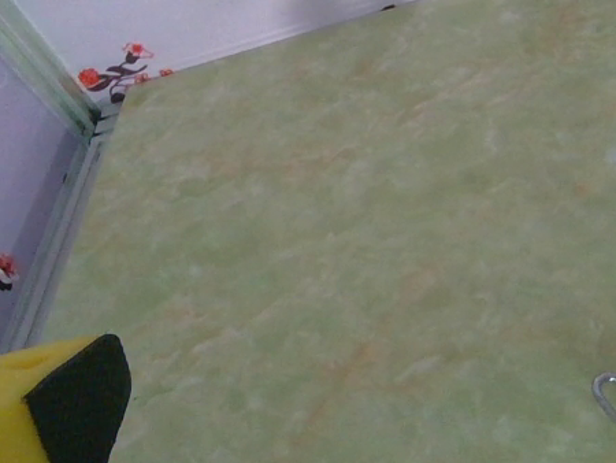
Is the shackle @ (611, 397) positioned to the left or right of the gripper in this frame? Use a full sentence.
From the hand's current position, the shackle @ (611, 397) is to the right.

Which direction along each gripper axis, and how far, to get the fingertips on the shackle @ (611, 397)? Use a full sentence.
Using the gripper's own axes, the move from the fingertips to the shackle @ (611, 397) is 4.9 inches right, 7.4 inches down and 5.1 inches forward.

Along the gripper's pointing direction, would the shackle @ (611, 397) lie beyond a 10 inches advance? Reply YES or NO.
NO

